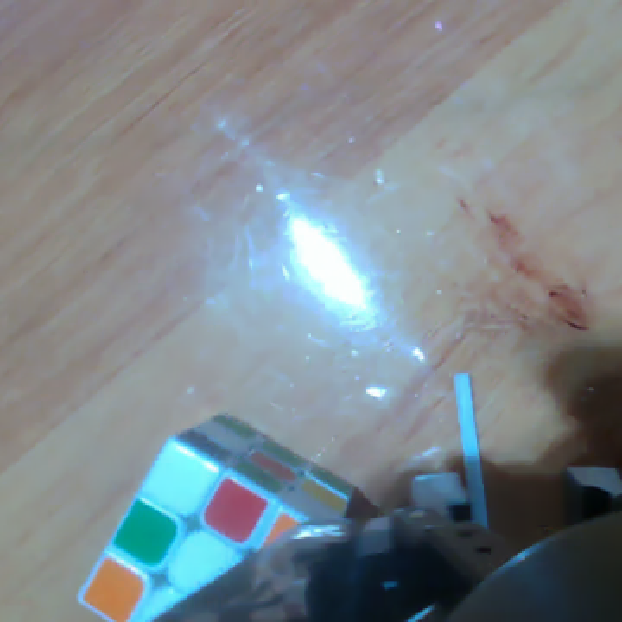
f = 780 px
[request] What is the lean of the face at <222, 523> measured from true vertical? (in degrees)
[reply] 86
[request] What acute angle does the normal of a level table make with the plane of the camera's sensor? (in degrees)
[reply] 84
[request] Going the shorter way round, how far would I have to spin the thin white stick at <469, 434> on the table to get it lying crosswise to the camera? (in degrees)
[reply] 82
